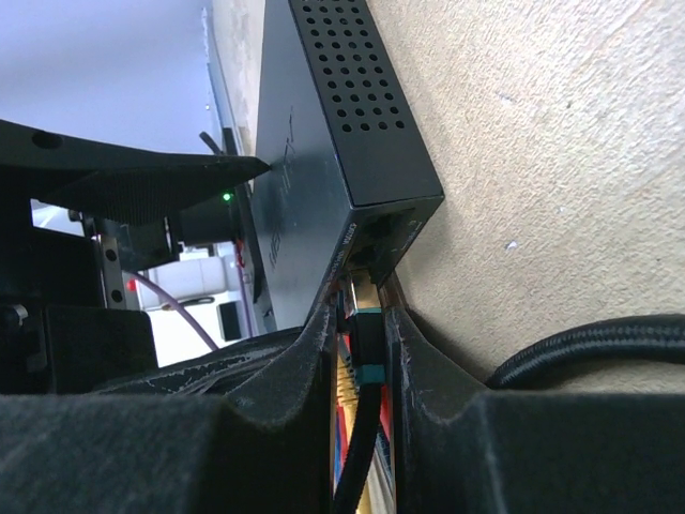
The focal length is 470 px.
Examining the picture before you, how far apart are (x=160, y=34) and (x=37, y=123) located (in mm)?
231

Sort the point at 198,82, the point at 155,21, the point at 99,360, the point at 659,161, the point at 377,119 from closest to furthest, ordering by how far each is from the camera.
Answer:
the point at 659,161
the point at 377,119
the point at 99,360
the point at 155,21
the point at 198,82

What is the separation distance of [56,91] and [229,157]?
0.613 metres

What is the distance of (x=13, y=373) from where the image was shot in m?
0.169

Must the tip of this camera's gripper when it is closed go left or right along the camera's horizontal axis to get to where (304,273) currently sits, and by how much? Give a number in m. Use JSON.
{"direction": "left", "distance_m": 0.020}

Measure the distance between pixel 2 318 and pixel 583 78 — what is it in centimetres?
19.5

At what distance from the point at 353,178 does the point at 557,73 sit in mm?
50

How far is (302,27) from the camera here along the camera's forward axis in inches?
5.14

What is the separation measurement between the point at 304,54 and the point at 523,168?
72 mm

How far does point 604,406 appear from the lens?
32mm

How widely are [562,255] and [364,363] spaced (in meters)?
0.060

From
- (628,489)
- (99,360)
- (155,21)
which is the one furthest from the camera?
(155,21)

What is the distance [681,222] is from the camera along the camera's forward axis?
0.059m

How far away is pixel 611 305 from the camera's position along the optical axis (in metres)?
0.071

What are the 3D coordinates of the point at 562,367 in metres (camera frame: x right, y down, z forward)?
(0.040, 0.020, 0.081)

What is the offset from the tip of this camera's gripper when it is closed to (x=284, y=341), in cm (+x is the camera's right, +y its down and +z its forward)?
(-2.7, 0.2, 2.0)

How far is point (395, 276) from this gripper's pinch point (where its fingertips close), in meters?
0.025

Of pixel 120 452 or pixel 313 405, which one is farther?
pixel 313 405

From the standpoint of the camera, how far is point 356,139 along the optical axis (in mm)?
116

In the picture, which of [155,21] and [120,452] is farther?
[155,21]

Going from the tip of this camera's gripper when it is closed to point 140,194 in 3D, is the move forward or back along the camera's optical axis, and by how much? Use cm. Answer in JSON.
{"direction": "forward", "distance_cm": 4.8}

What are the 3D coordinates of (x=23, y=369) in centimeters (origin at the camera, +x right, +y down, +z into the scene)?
(-11.4, 4.1, 17.1)

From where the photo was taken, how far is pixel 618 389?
2.83 inches

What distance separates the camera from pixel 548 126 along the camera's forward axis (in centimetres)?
7.9

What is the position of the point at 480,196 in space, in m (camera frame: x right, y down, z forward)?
(0.030, -0.013, 0.101)

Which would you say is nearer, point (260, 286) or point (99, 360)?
point (99, 360)

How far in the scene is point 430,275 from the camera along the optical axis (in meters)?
0.129
